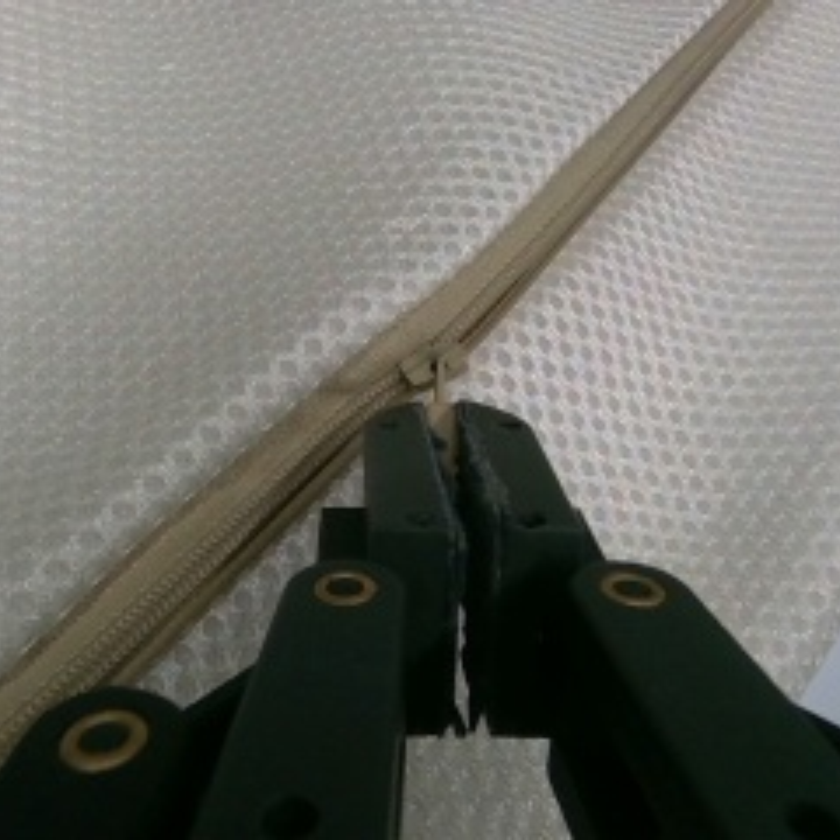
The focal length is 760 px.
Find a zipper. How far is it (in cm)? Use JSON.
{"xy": [211, 540], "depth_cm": 9.6}
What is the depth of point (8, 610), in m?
0.092
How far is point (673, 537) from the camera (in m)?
0.118
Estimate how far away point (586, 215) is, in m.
0.147
